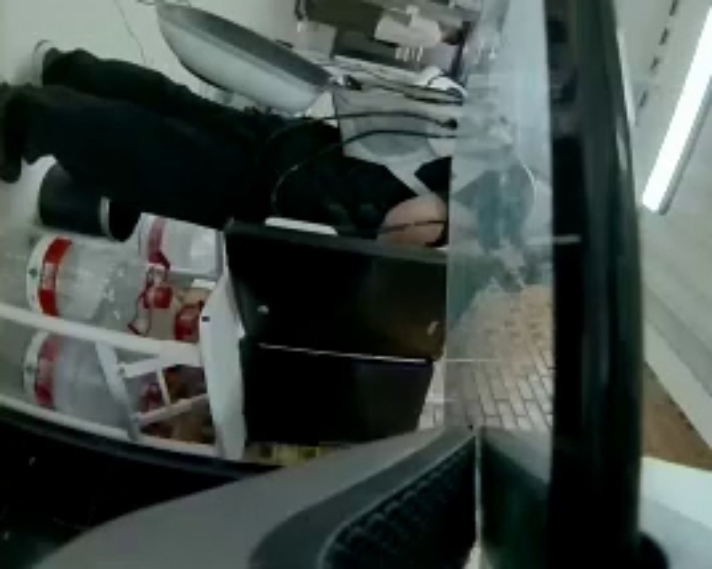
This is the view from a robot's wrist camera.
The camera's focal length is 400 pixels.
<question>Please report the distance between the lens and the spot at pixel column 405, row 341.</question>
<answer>0.894 m</answer>
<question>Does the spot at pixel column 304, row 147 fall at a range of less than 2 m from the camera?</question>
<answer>yes</answer>
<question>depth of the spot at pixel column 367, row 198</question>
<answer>0.887 m</answer>
